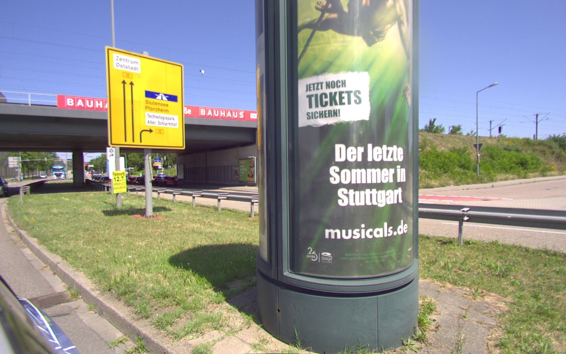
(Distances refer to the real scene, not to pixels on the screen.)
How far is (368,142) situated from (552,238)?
7600mm

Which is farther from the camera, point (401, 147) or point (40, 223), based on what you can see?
point (40, 223)

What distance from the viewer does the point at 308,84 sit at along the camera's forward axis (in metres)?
2.12

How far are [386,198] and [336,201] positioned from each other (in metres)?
16.1

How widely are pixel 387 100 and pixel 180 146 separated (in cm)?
963

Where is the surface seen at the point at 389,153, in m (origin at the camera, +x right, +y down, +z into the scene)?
(0.83, -0.16, 2.20)

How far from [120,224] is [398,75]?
355 inches

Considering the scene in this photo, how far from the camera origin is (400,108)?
2.18 meters

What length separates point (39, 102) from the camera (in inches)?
885

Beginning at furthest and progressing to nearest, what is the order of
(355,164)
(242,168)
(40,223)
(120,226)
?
1. (242,168)
2. (40,223)
3. (120,226)
4. (355,164)

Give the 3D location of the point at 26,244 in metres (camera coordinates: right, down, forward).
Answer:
(-5.55, 1.45, 6.46)

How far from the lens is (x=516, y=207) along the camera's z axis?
17.3 feet

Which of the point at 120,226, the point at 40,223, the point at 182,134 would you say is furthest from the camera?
the point at 182,134

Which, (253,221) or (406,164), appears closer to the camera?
(406,164)

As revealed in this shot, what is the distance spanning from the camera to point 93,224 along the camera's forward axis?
8075 millimetres

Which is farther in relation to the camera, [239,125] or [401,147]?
[239,125]

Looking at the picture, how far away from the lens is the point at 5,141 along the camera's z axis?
27.8 meters

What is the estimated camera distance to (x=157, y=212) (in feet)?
37.7

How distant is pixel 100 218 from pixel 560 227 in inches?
444

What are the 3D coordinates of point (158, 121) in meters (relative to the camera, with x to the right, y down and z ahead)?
(-4.16, -1.84, 10.20)

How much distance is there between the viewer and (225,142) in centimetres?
3308

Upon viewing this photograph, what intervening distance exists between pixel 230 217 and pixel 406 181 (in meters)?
8.20

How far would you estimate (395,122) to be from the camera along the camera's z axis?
220 cm
